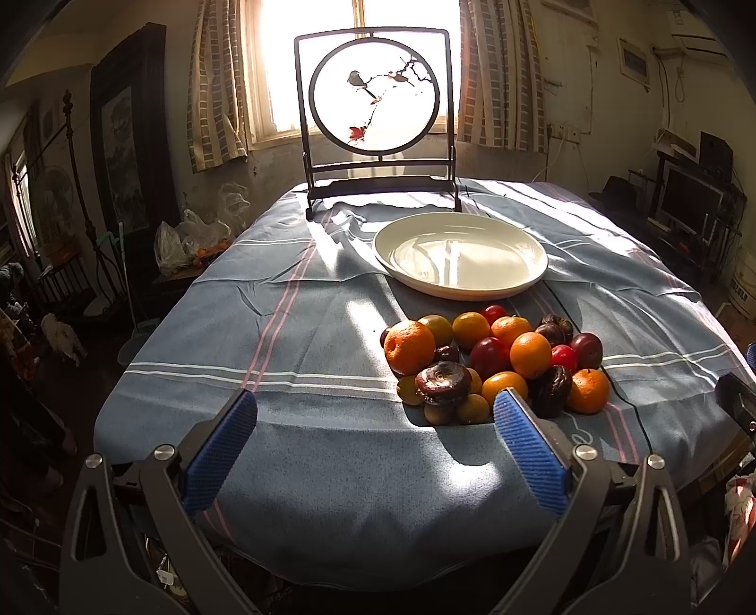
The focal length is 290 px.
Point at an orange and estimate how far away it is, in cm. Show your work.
Position in the image: (410, 342)
Endpoints: (386, 355), (434, 339)
Size in pixels = sqrt((434 - 386)**2 + (355 - 339)**2) = 51 px
Real size ~ 4.2 cm
Depth = focal length * real size / size in pixels = 290 * 4.2 / 51 = 23.9 cm
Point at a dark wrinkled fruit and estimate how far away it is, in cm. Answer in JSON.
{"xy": [552, 387], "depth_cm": 18.6}
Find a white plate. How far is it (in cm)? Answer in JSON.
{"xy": [447, 255], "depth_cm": 42.2}
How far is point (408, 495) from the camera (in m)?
0.157
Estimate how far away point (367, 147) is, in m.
0.597
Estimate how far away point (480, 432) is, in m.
0.184
